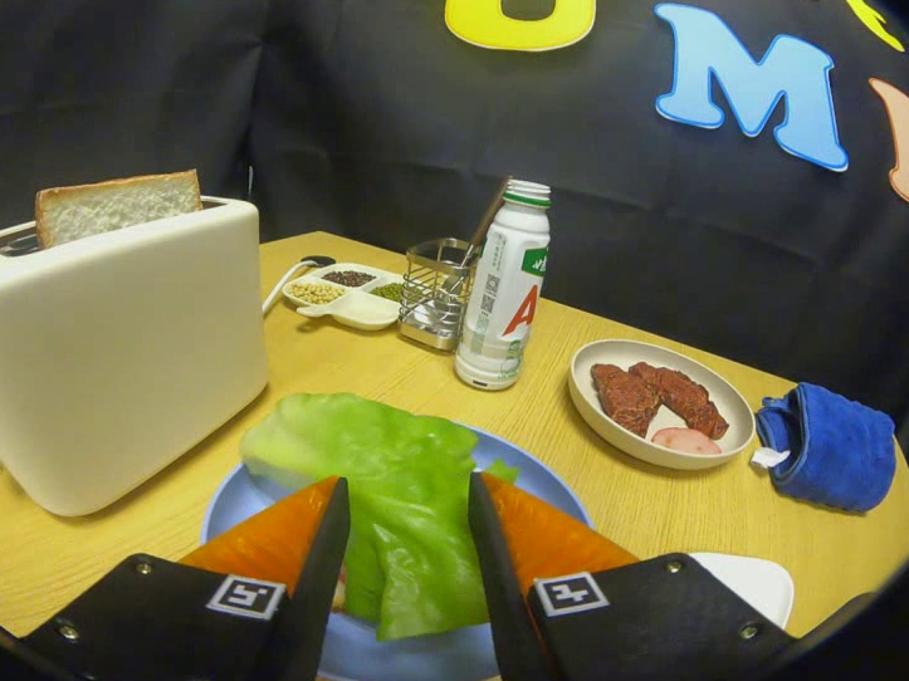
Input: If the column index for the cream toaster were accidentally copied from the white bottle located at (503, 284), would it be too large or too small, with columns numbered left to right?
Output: Too large.
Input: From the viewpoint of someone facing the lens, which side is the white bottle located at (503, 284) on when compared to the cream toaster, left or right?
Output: Left.
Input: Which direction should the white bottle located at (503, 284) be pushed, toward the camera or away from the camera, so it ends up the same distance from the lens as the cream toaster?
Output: Toward the camera.
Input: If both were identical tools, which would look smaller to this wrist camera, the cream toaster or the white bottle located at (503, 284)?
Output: The white bottle.
